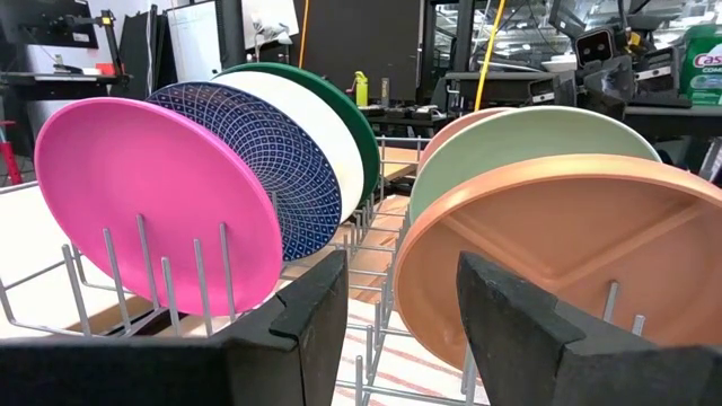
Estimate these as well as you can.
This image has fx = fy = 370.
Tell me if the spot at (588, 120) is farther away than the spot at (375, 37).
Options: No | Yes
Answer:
No
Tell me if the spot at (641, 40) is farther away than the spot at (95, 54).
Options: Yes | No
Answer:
No
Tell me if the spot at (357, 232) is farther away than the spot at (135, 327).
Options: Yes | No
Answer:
Yes
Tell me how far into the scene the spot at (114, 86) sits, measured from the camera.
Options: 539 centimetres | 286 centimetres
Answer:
286 centimetres
